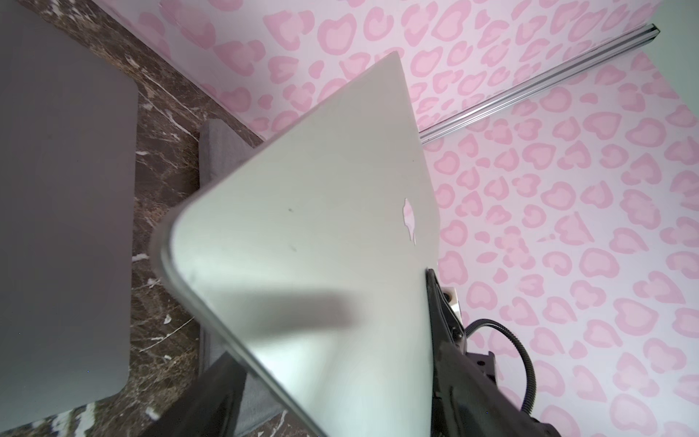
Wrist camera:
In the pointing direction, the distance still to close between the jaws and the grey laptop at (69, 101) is 179 mm.
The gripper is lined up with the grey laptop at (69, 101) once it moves 246 mm to the left and 77 mm up.
